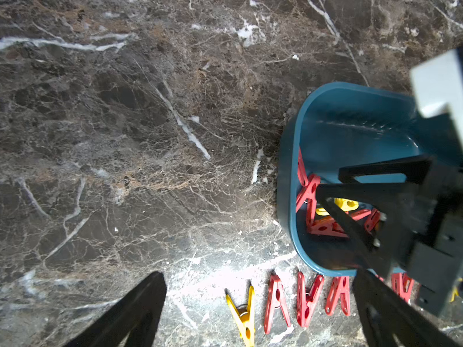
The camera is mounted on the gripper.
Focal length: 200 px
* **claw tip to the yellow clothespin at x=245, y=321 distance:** 15 centimeters.
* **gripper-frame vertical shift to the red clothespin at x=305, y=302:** Shift 14 centimeters down.
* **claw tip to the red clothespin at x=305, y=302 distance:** 17 centimeters.
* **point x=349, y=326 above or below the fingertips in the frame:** Below.
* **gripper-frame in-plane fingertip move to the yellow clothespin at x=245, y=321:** 1 centimeter left, 14 centimeters down.
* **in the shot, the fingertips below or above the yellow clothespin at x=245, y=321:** Above.
